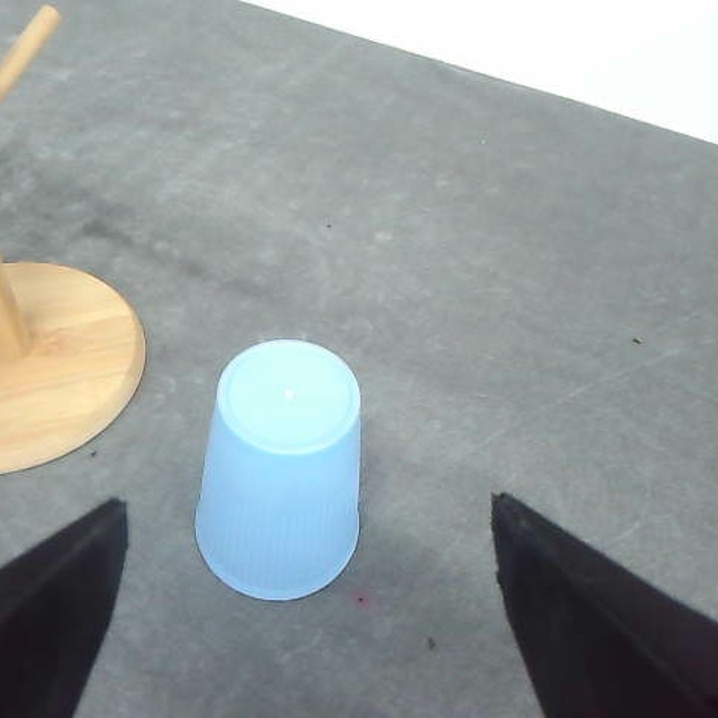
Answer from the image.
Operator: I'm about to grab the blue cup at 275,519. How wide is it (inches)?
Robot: The estimated width of the blue cup at 275,519 is 2.5in.
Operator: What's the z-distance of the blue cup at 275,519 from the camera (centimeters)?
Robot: The blue cup at 275,519 is at a depth of 27.6cm.
